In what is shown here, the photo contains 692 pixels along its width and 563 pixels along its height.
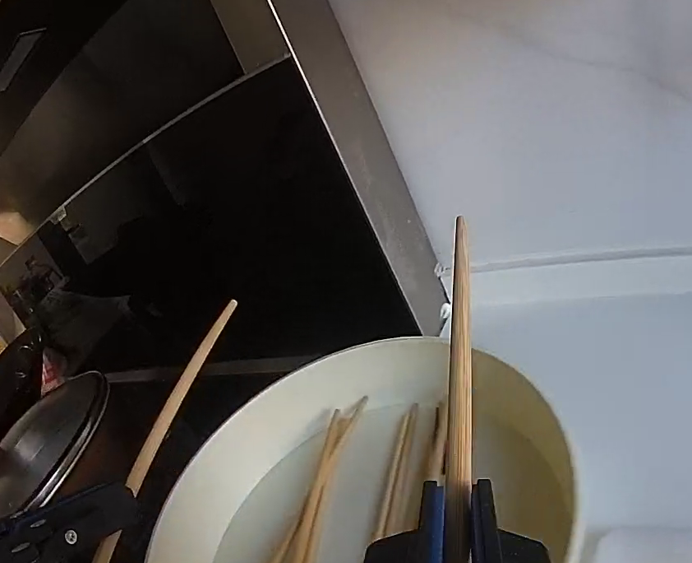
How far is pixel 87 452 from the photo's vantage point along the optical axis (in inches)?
12.48

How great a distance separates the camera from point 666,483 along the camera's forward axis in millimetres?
244

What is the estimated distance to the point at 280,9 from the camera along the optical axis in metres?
0.34

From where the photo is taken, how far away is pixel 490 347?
43.6 cm

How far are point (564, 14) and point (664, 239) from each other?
211 millimetres

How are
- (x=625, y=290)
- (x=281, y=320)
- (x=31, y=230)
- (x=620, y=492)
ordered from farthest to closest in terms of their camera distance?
(x=31, y=230) → (x=281, y=320) → (x=625, y=290) → (x=620, y=492)

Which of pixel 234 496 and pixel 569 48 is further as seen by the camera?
pixel 234 496

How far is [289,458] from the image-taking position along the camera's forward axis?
0.40m

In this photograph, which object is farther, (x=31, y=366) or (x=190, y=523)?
(x=31, y=366)

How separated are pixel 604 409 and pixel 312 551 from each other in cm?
22.9

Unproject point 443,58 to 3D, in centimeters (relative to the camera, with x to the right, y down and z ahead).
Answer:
(7.0, -18.7, 38.7)

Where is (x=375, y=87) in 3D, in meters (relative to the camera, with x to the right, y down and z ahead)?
(0.019, -0.173, 0.428)

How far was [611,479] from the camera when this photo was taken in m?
0.27

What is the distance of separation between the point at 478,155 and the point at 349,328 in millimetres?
204

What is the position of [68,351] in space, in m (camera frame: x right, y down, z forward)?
(-0.655, 0.126, 1.048)

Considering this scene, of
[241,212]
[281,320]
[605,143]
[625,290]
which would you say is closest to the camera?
[605,143]

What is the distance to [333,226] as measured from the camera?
431mm

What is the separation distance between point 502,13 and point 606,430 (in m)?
0.32

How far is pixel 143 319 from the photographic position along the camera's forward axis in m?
0.68

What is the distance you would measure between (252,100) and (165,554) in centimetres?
34.4

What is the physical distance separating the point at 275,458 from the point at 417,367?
14.3 centimetres

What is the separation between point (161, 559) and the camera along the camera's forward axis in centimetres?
29.8

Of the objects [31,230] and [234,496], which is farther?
[31,230]
